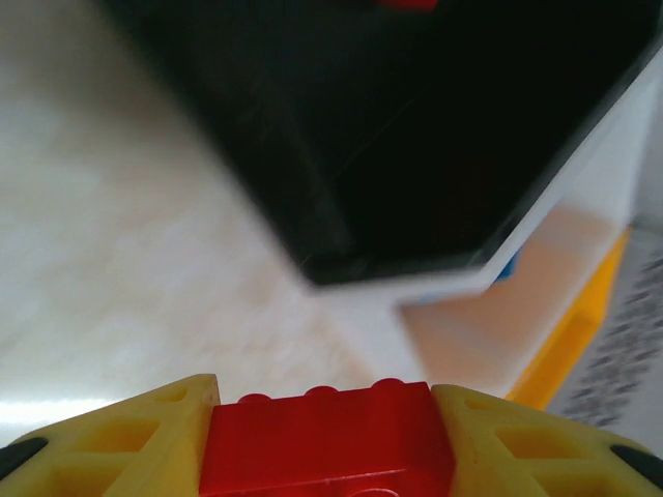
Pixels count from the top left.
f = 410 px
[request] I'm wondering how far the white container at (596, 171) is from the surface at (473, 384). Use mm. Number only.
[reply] 142
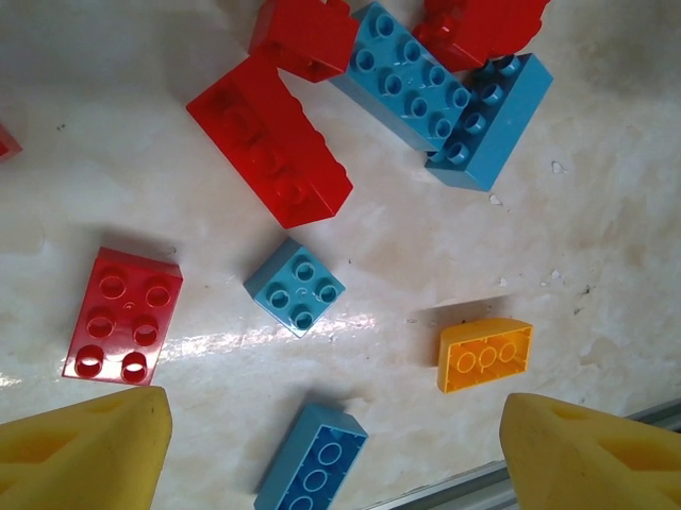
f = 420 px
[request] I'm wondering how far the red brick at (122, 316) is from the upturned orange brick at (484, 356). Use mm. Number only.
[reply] 194
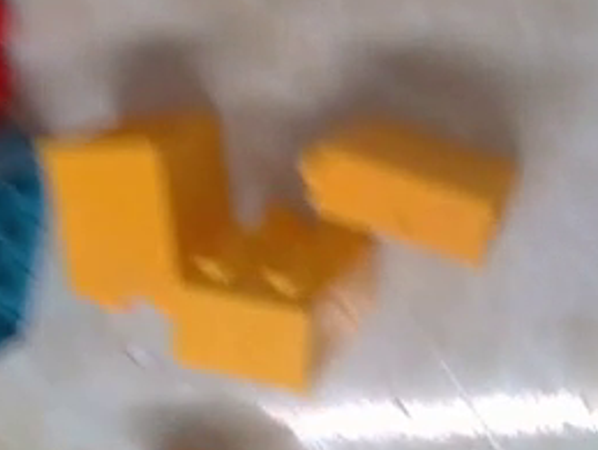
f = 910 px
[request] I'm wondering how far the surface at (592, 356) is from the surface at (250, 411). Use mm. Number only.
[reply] 95
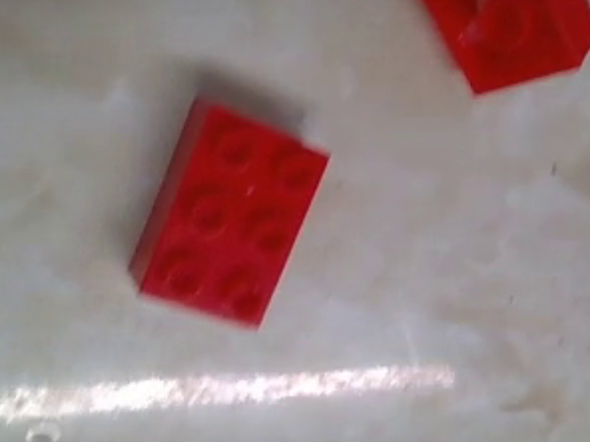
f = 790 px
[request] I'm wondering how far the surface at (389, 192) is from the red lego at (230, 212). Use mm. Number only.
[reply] 55
